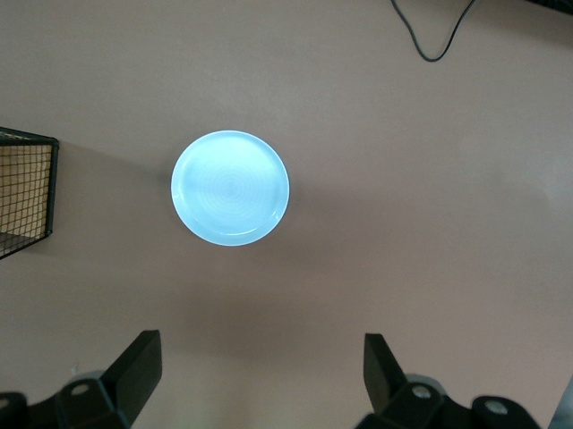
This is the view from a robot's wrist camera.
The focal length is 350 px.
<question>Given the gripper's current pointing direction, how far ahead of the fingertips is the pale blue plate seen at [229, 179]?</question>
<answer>0.408 m</answer>
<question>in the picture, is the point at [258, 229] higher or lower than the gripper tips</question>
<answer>higher</answer>
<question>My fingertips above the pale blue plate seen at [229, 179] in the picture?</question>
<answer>no</answer>
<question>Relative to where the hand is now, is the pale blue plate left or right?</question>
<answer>left</answer>
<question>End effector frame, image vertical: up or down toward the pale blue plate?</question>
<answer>up</answer>
